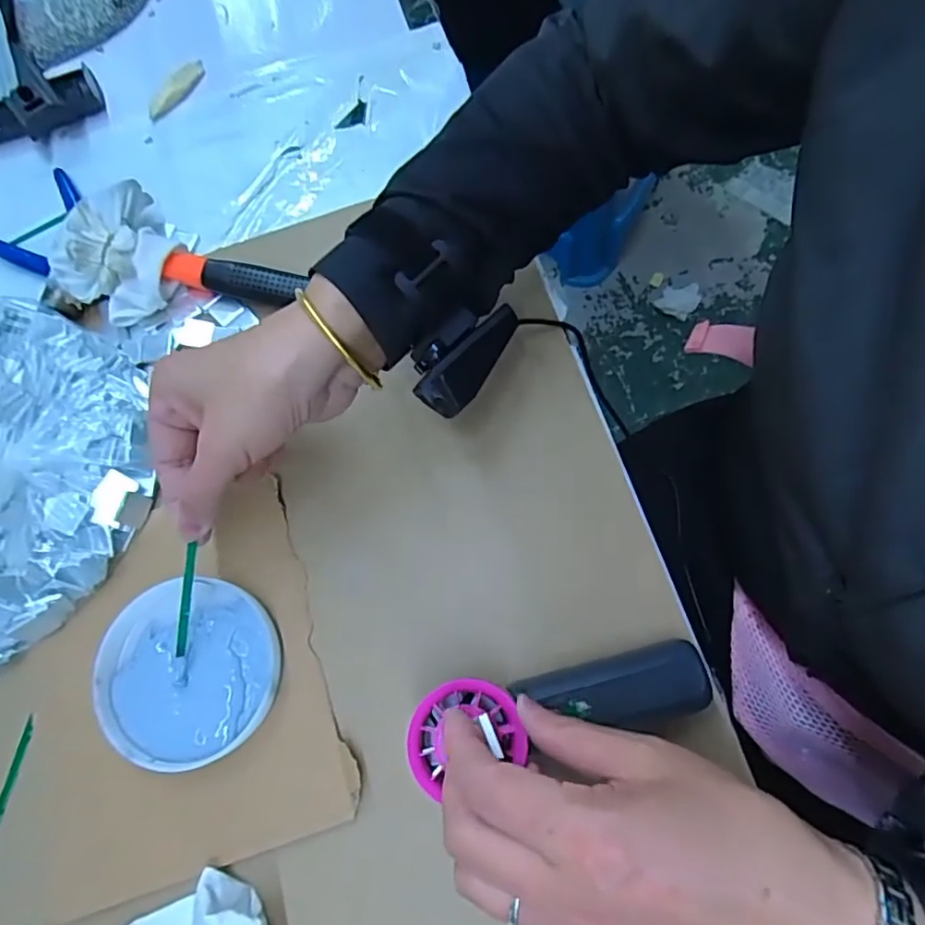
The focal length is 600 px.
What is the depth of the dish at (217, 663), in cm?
34.2
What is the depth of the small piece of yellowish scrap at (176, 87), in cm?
48.1
